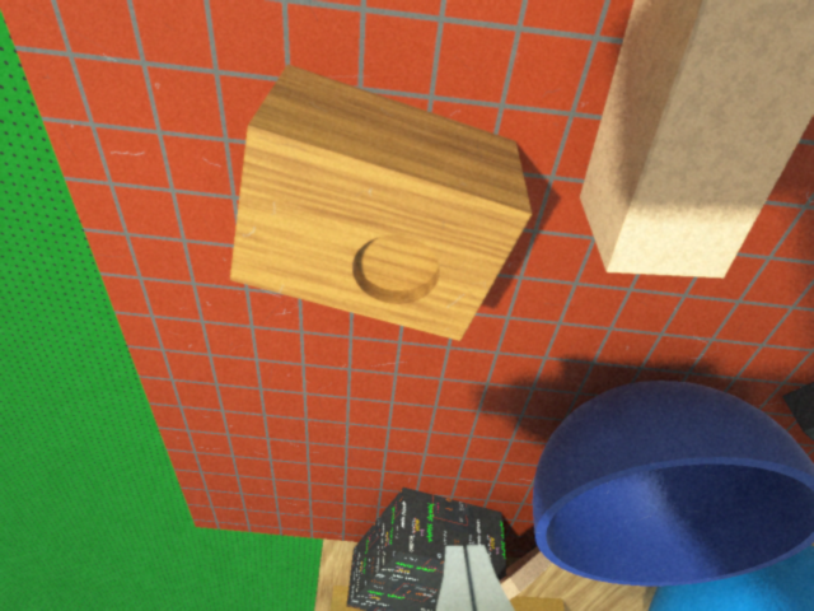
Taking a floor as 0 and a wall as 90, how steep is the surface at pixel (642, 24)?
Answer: 90°
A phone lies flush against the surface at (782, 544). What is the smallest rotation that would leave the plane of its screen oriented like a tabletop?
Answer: 89°
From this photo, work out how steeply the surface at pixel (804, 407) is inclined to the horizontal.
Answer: 90°
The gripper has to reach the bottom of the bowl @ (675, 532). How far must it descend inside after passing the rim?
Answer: 57 mm
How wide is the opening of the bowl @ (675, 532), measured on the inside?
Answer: 116 mm
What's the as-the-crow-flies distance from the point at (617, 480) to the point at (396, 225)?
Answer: 234 mm
